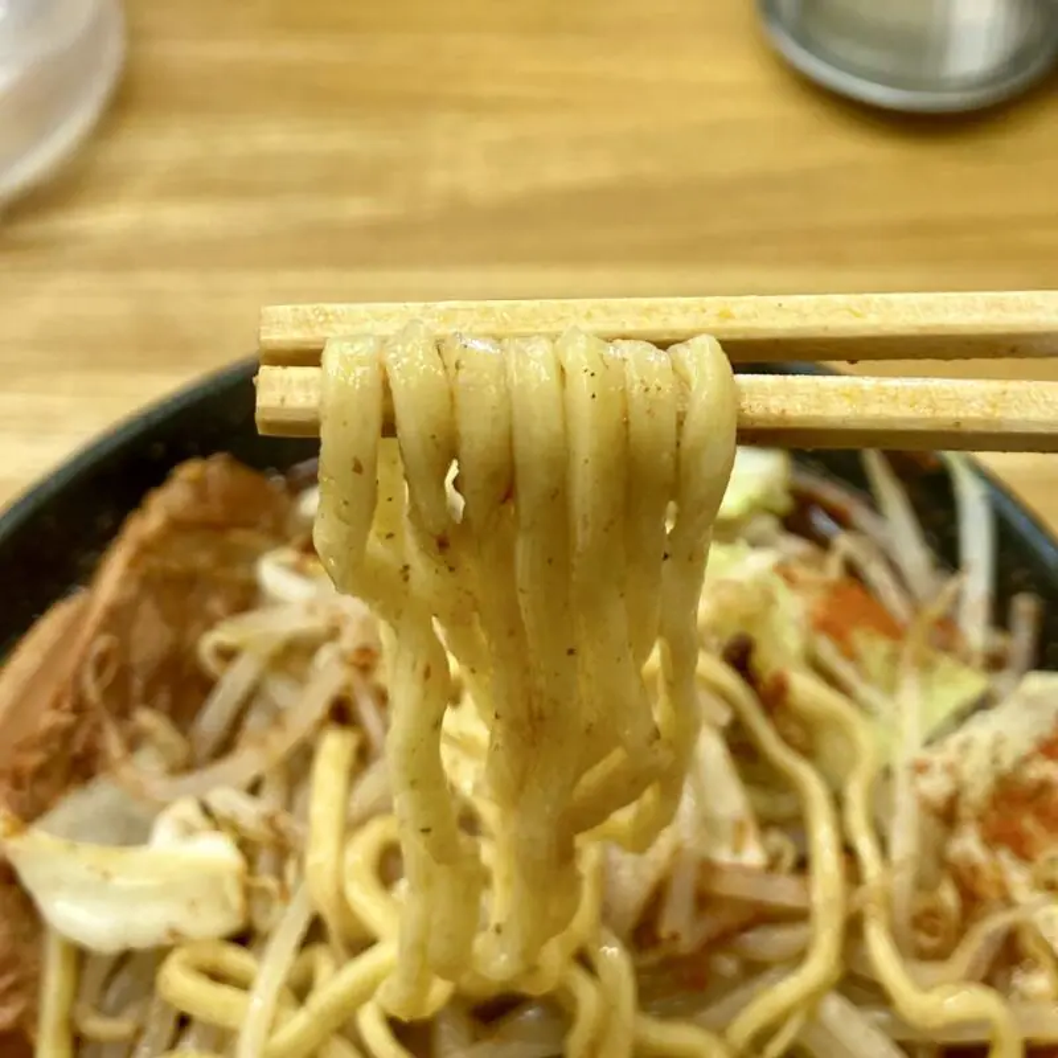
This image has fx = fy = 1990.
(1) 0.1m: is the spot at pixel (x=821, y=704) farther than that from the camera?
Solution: yes
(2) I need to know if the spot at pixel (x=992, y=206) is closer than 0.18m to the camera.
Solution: no
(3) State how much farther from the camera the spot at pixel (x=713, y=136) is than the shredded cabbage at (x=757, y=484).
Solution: ~0.087m
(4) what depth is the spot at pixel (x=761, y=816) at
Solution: ~0.284m
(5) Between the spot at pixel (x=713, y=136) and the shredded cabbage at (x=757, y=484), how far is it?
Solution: ~0.113m
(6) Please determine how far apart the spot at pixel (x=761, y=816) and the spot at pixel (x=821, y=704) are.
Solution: ~0.018m
